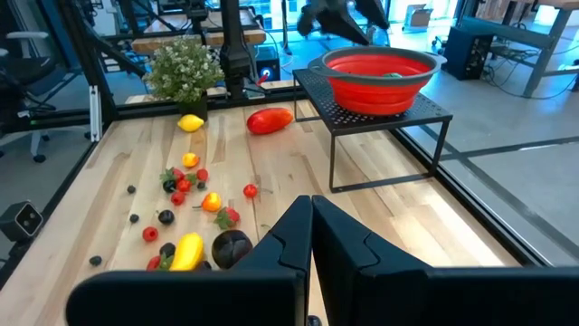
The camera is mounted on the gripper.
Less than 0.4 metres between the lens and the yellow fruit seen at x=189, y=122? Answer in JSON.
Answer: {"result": false}
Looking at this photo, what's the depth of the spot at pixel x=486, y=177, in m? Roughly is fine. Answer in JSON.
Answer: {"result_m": 1.8}
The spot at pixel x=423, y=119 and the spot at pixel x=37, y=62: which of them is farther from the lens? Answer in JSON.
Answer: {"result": "spot at pixel x=37, y=62"}
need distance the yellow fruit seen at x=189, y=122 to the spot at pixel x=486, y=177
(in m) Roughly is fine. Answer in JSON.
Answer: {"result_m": 1.8}
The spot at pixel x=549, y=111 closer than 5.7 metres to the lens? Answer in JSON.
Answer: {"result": true}
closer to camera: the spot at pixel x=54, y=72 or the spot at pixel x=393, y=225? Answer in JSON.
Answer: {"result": "spot at pixel x=393, y=225"}
